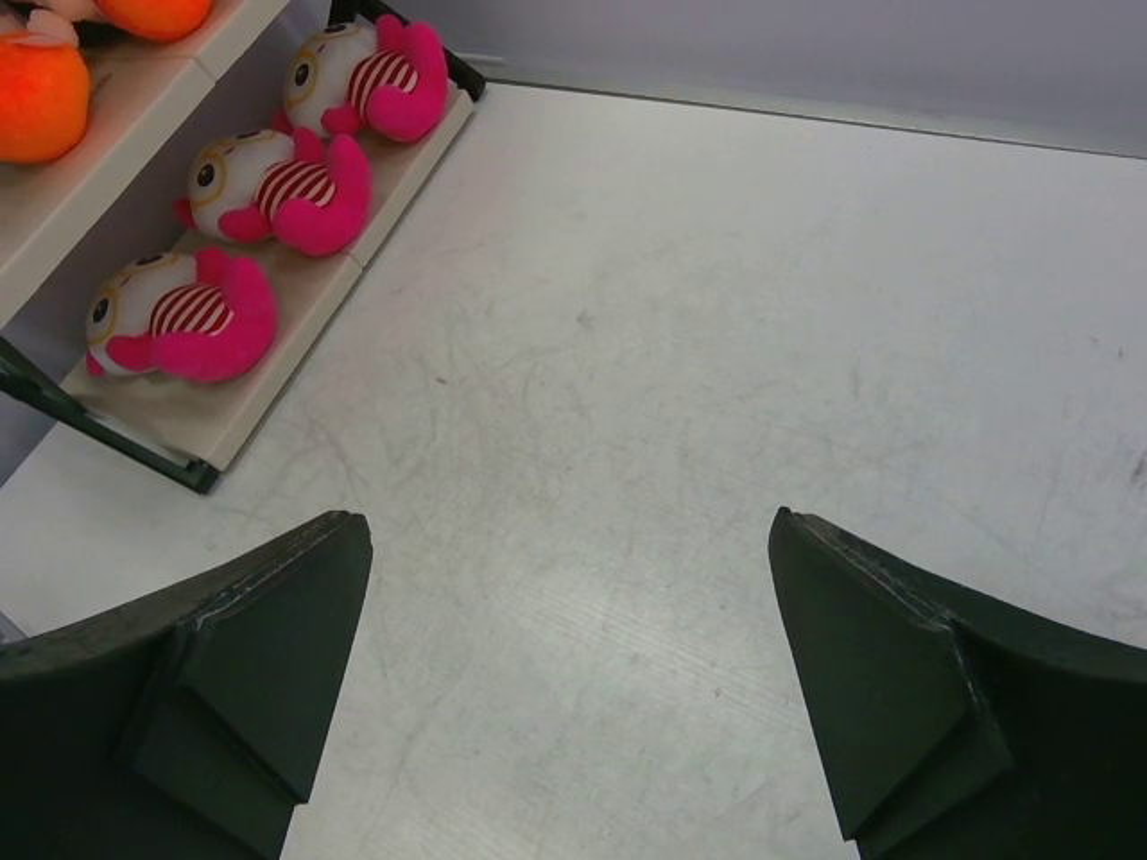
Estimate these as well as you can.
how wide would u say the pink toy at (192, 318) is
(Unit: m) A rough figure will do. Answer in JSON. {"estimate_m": 0.17}
